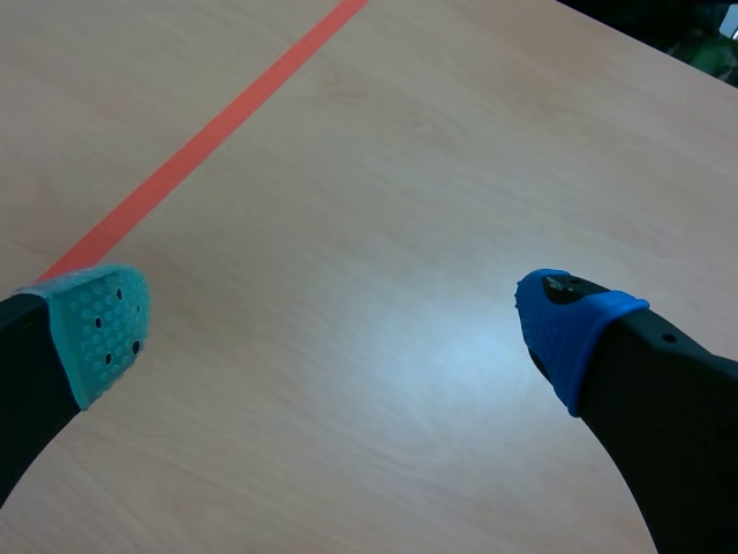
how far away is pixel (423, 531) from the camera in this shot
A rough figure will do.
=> Looks like 25 centimeters.
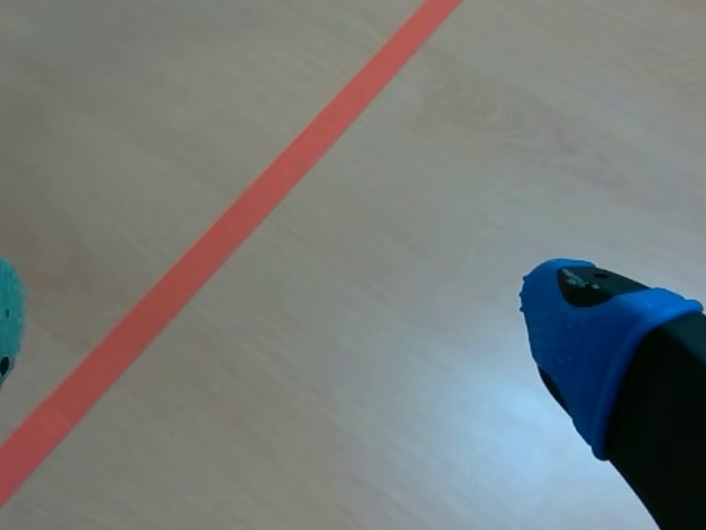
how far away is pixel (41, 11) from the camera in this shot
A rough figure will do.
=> Looks like 41 centimeters.
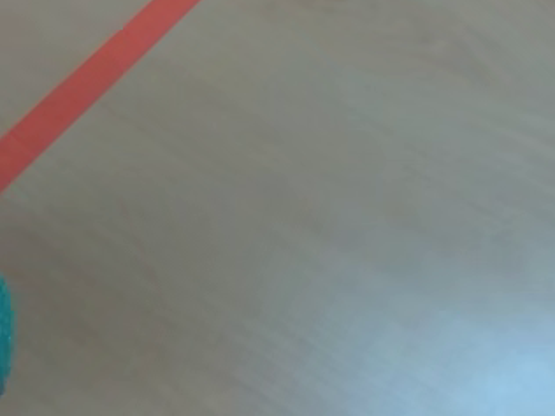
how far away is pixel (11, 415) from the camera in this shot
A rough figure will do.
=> Looks like 27 centimeters.
